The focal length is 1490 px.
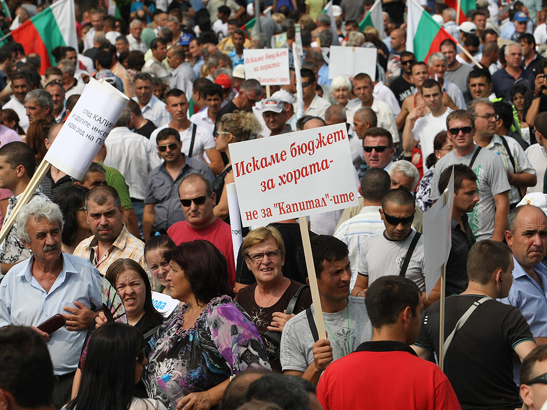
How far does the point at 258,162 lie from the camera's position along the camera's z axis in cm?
895

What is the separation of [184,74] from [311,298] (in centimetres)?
1873

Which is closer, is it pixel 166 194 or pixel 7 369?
pixel 7 369

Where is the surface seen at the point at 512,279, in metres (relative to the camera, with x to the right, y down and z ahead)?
(1.46, 0.46, 9.11)

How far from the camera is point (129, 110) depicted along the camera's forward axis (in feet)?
59.2

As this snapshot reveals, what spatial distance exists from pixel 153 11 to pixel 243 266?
34.6 metres

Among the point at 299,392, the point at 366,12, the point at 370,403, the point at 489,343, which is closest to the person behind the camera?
the point at 299,392

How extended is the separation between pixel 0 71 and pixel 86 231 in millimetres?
13625

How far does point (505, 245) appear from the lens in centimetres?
909

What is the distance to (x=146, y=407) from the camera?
23.5 feet

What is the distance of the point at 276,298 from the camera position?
9.84m

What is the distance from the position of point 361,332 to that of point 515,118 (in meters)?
12.2

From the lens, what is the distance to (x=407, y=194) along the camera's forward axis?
11.2 metres

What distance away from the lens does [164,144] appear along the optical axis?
15641mm

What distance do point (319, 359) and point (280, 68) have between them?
1408cm

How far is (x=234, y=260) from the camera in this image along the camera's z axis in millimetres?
12844

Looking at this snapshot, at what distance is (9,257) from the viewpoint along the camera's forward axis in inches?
463

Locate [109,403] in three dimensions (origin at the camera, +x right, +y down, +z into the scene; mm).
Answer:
(-774, 941, 7039)

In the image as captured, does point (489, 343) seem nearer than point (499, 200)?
Yes

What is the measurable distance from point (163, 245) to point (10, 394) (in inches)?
235

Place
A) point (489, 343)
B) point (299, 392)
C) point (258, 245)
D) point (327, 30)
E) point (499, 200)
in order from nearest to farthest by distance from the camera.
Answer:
point (299, 392), point (489, 343), point (258, 245), point (499, 200), point (327, 30)

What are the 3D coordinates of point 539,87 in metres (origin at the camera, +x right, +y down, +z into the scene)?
(3.61, -1.59, 20.17)

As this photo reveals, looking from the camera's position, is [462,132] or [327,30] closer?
[462,132]
